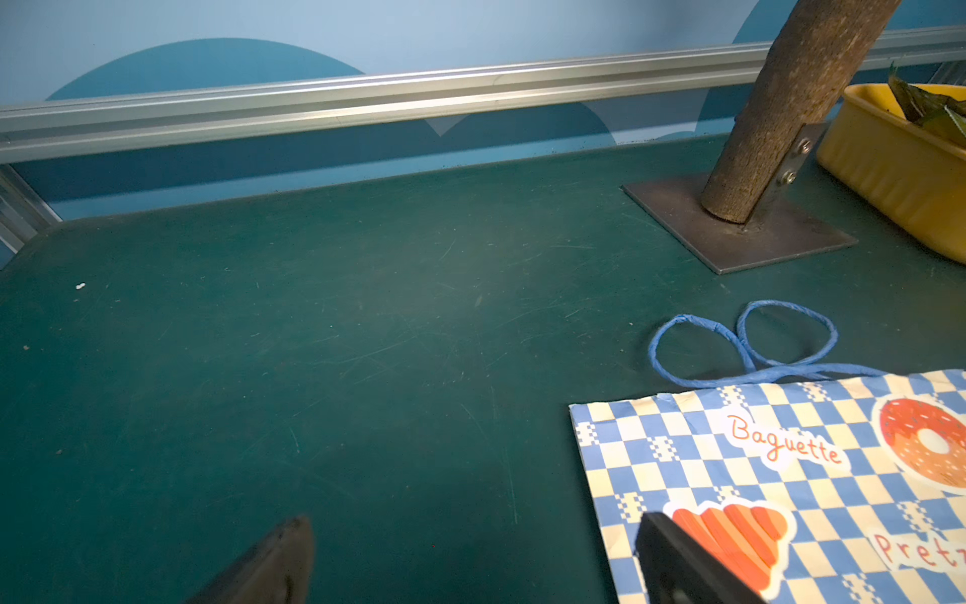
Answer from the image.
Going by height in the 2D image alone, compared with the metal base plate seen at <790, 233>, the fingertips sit lower.
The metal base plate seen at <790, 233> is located 33 cm from the end effector's fingertips.
